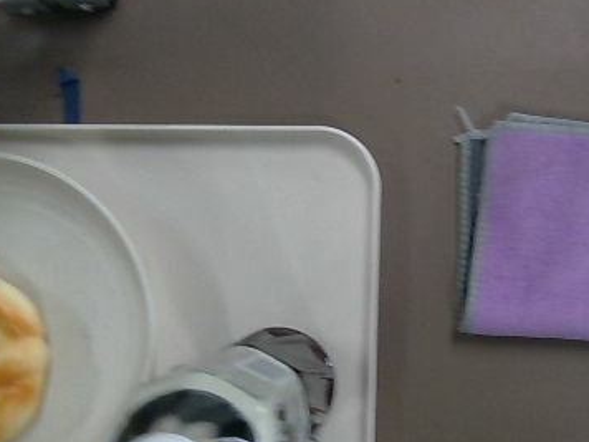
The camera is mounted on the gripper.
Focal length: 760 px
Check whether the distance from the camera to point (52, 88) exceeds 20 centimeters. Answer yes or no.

yes

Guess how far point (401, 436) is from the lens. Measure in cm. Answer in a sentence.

The camera is separated from point (401, 436) by 41.9 centimeters.

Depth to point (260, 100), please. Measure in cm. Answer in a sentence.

The camera is separated from point (260, 100) by 44.1 centimeters.

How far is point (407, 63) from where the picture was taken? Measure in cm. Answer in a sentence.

From where the picture was taken, point (407, 63) is about 43.0 centimeters away.

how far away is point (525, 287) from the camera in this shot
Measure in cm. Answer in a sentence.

The depth of point (525, 287) is 39.8 centimeters.

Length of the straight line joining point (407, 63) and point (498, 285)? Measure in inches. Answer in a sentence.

Point (498, 285) lies at a distance from point (407, 63) of about 5.3 inches.

